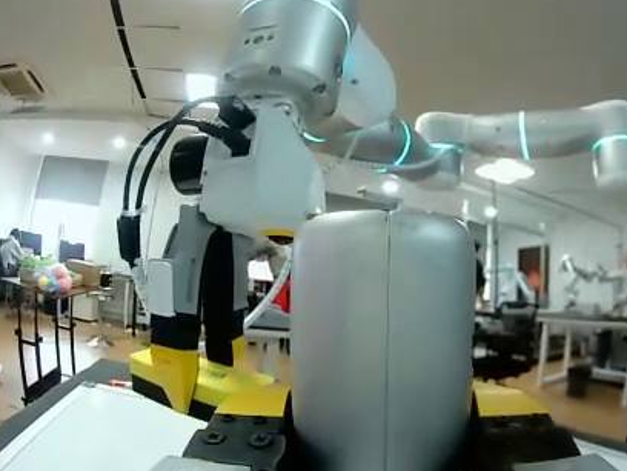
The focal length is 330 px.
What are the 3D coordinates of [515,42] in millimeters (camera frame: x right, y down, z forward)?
(1330, -1414, 1678)

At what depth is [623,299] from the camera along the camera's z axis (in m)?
2.11

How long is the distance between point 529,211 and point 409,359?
208.22 inches

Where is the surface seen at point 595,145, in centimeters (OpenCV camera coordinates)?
(49.7, -17.6, 40.9)

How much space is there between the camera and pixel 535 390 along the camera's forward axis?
234.6 cm

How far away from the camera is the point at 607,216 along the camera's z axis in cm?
308.0

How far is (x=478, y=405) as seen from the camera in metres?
0.07

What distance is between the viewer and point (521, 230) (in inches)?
172.59

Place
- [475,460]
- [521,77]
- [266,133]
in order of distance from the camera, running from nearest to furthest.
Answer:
[475,460] < [266,133] < [521,77]

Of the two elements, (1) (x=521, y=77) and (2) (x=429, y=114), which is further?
(1) (x=521, y=77)

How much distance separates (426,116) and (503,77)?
7.195ft

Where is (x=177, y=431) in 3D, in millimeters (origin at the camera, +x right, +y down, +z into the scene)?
(-161, 204, 286)

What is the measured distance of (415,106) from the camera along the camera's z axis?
2830 mm

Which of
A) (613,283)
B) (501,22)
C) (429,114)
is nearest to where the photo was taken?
(429,114)

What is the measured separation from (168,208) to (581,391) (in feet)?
18.21

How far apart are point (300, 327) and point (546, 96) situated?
3.11 m

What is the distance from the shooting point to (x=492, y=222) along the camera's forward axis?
4.39 m

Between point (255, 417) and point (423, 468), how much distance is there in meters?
0.05

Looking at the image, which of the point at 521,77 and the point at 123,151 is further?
the point at 123,151

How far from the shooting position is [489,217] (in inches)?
174.67

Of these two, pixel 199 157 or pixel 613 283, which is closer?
pixel 199 157

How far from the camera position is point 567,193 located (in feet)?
11.69

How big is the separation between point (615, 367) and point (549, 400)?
1.02 meters
